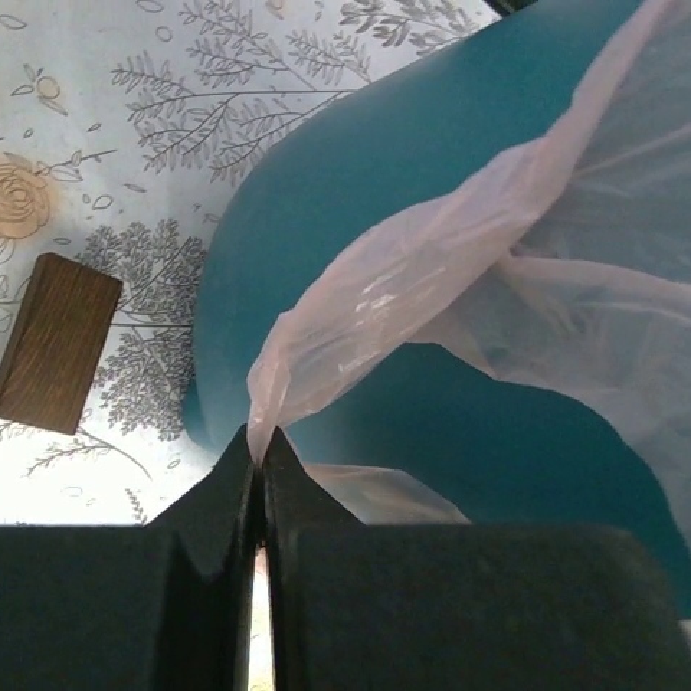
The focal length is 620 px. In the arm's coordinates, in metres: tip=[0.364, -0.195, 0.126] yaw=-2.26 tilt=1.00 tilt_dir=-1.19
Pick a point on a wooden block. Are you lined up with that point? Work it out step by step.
Wooden block: pixel (53, 351)
Spot straight below the gripper: (92, 390)
Offset right in the picture ≈ -0.019 m
Offset up in the picture ≈ 0.015 m
Picture right, in the arm's axes = (cos(yaw), sin(yaw)) = (cos(-2.26), sin(-2.26)) = (-0.636, -0.772)
Picture up, in the arm's axes = (-sin(yaw), cos(yaw)) = (0.772, -0.636)
Move = offset right × picture right + offset up × picture up = -0.019 × (-0.636, -0.772) + 0.015 × (0.772, -0.636) = (0.024, 0.005) m
New position = tip + move = (0.364, -0.195) + (0.024, 0.005) = (0.388, -0.190) m
Distance to move = √(0.024² + 0.005²) = 0.025 m
Lined up (within 0.02 m)? 0.025 ≥ 0.02, so no
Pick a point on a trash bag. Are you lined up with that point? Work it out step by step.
Trash bag: pixel (638, 269)
Spot straight below the gripper: (92, 390)
Offset right in the picture ≈ 0.063 m
Offset up in the picture ≈ 0.037 m
Picture right, in the arm's axes = (cos(yaw), sin(yaw)) = (cos(-2.26), sin(-2.26)) = (-0.636, -0.772)
Picture up, in the arm's axes = (-sin(yaw), cos(yaw)) = (0.772, -0.636)
Move = offset right × picture right + offset up × picture up = 0.063 × (-0.636, -0.772) + 0.037 × (0.772, -0.636) = (-0.012, -0.072) m
New position = tip + move = (0.364, -0.195) + (-0.012, -0.072) = (0.352, -0.267) m
Distance to move = √((-0.012)² + (-0.072)²) = 0.073 m
Lined up (within 0.02 m)? 0.073 ≥ 0.02, so no
